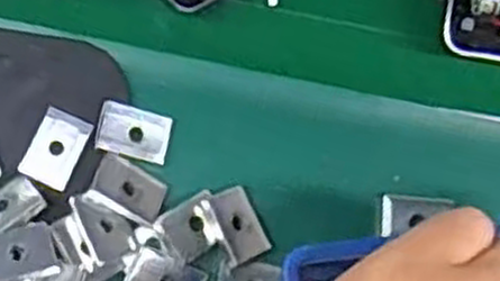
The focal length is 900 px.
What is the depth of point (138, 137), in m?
0.348
